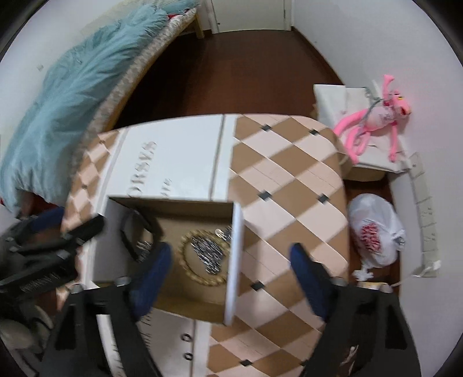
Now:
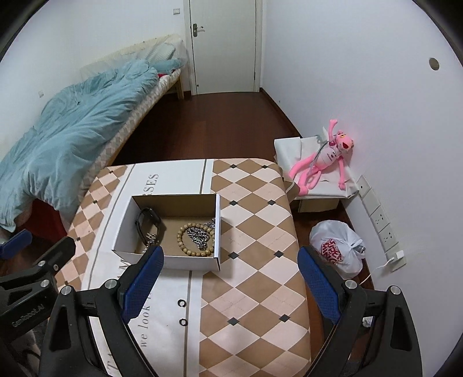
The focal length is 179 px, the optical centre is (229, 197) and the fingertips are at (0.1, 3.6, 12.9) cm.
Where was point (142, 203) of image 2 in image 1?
[127, 203]
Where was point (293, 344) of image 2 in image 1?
out of view
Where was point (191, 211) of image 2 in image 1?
[199, 212]
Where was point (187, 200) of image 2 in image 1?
[191, 204]
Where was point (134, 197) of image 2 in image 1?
[114, 199]
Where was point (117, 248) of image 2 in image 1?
[98, 279]
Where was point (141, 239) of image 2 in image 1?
[131, 255]
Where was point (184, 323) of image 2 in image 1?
[189, 357]
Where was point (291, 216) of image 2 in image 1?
[347, 226]
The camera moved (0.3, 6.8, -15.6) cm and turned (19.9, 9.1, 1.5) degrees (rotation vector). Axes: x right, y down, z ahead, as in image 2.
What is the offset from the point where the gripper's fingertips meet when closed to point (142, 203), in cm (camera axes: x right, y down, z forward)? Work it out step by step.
Same point in image 1: (127, 203)
Lens distortion: noticeable, but triangulation still works here
With the camera's turn undone = (127, 203) rotated by (-19.9, -9.1, -1.5) degrees = (75, 278)
Shift in y = 278 - 203 = 75 px
Pixels from centre = 278 - 197 = 81 px
Depth = (focal length * move down - pixels from centre * move ahead) / shift = (179 * 6.8 - 81 * (-15.6)) / 75 = (1217.2 - (-1263.6)) / 75 = 2480.8 / 75 = 33.1 cm
Right of the camera ≈ -17.7 cm
Down from the camera ≈ 1.2 cm
From the fingertips = (right, down, depth) - fingertips = (-17.7, 1.2, 33.1) - (0.1, 3.6, 12.9) = (-17.8, -2.4, 20.2) cm
Between the fingers? no
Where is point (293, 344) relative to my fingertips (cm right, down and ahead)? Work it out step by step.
Same point in image 1: out of view, so can't triangulate
Estimated depth ≈ 20.0 cm
Right of the camera ≈ 10.3 cm
Down from the camera ≈ 23.5 cm
From the fingertips = (right, down, depth) - fingertips = (10.3, 23.5, 20.0) - (0.1, 3.6, 12.9) = (10.2, 19.9, 7.1) cm
Between the fingers? no
